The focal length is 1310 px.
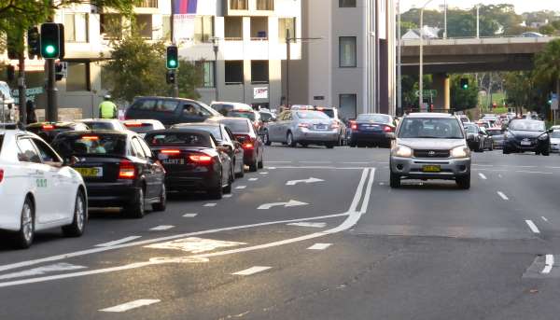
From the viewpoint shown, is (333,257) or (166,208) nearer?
(333,257)

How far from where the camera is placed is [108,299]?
11.7 metres

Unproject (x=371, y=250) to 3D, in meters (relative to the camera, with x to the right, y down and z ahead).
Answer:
(1.16, 1.14, 16.58)

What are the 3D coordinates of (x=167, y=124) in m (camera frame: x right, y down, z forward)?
(-3.90, -1.23, 45.53)

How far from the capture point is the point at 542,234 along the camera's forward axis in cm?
1938

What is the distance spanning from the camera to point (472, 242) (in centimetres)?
1788

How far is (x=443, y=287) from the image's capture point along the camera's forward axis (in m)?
12.8

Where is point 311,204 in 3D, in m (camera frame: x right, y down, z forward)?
(0.60, 0.86, 25.20)

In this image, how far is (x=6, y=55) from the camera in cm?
7231

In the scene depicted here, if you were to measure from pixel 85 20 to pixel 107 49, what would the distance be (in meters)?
2.37

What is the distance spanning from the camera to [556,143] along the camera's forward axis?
196 ft

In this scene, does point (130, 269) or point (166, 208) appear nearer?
point (130, 269)

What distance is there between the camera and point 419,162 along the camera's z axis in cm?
2958

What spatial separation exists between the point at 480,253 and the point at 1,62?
50.8 metres

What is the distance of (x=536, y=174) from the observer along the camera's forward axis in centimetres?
3631

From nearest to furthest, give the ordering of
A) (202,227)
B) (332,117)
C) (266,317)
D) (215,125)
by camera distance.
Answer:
(266,317), (202,227), (215,125), (332,117)

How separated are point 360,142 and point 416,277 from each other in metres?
40.8

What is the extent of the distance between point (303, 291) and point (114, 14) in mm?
19617

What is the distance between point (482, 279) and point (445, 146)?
16.4 m

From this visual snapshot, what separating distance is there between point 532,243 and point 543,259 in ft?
6.93

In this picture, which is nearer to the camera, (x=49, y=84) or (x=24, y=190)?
(x=24, y=190)

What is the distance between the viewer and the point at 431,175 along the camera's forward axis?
97.6 ft

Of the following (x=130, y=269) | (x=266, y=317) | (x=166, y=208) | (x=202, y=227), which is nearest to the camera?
(x=266, y=317)
